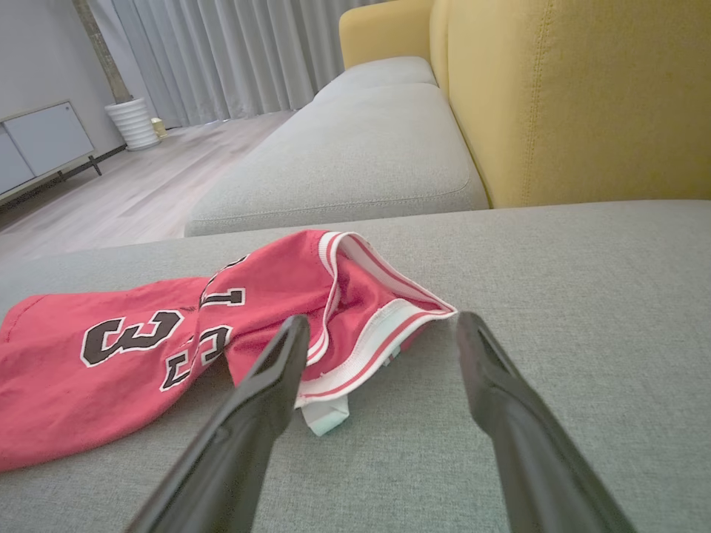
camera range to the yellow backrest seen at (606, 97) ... 43.9 centimeters.
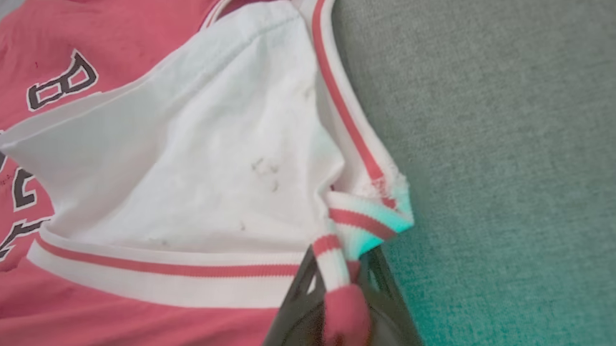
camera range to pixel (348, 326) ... 7.2 centimeters.
